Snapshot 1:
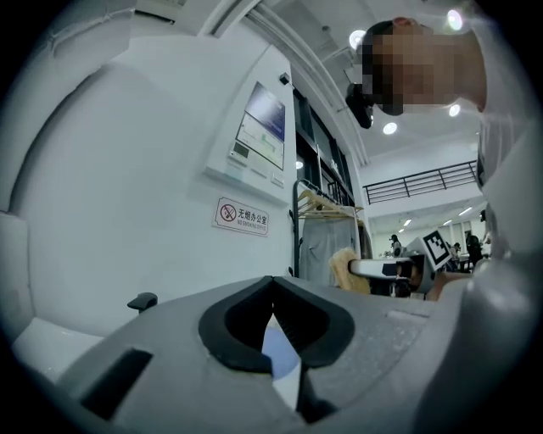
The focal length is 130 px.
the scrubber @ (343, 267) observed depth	18.9 centimeters
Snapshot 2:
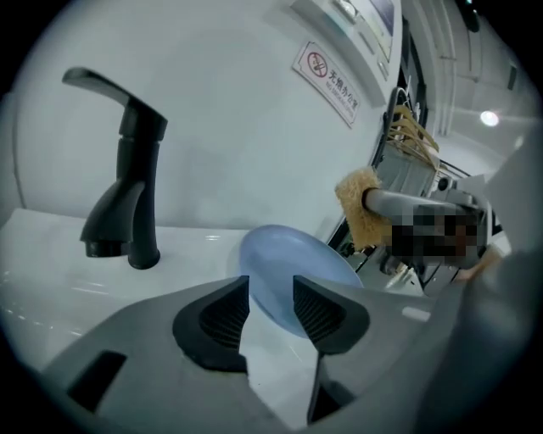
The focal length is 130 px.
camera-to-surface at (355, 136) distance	34.1 centimeters
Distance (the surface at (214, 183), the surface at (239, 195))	5.8 centimeters
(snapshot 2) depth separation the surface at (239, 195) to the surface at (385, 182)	35.4 centimeters
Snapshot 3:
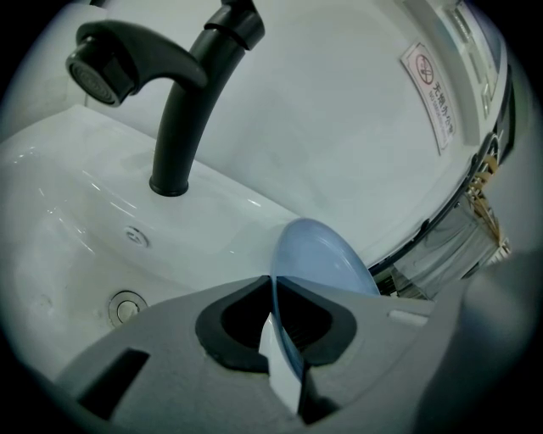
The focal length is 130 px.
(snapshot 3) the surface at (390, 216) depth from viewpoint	27.5 centimeters
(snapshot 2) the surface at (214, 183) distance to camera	22.3 centimeters
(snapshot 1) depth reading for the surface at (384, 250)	447.0 centimeters
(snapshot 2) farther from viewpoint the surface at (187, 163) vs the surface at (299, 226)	The surface at (299, 226)
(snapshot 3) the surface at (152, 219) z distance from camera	9.9 centimeters
